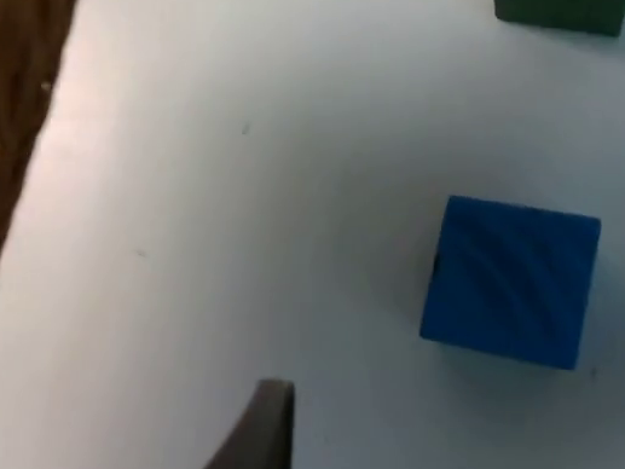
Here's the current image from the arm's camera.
Prompt: Estimate the distance that separates the surface at 108,310 and the surface at 86,76. Roughly is fine.
Response: 11cm

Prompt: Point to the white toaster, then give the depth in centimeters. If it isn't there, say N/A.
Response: N/A

Prompt: Guess how far the surface at 430,200 is from the lens. Roughly is fine.
Response: 30cm

